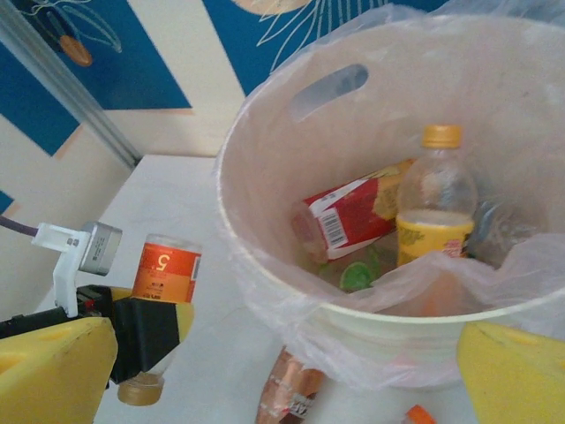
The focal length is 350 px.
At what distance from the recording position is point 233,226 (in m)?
0.216

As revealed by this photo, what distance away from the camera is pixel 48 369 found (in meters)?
0.069

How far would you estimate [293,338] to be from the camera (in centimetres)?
19.5

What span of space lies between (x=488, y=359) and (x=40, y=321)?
301 millimetres

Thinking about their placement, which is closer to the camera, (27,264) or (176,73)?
(176,73)

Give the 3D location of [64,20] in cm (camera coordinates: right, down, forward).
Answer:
(-35.9, -31.7, 56.9)

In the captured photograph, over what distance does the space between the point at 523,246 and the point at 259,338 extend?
1.265 ft

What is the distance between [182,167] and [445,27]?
59.8 cm

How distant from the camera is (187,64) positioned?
1.829ft

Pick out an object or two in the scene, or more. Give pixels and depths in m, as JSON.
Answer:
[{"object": "bin", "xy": [256, 159], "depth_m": 0.303}]

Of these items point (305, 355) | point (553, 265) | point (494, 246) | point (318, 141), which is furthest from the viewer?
point (318, 141)

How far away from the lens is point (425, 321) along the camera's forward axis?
153mm

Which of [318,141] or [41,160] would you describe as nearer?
[318,141]

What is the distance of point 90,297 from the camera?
0.295m

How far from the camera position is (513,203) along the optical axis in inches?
12.22

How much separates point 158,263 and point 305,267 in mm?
146

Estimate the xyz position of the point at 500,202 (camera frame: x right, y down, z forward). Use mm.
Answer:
(197, -8, 310)

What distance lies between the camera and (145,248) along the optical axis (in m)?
0.328
